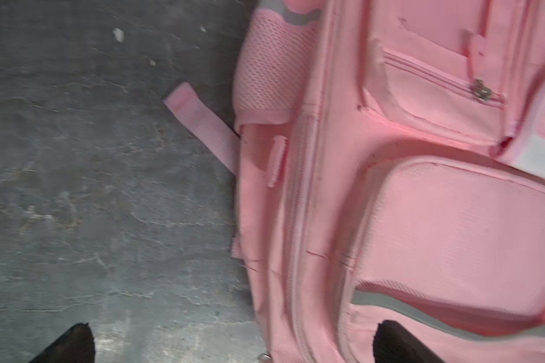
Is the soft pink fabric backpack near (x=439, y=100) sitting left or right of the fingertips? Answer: right
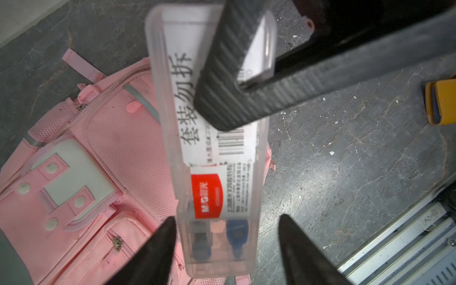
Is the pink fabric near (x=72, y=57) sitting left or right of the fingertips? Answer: left
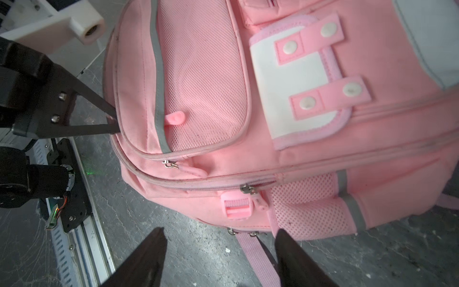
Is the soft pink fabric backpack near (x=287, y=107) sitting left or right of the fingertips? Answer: right
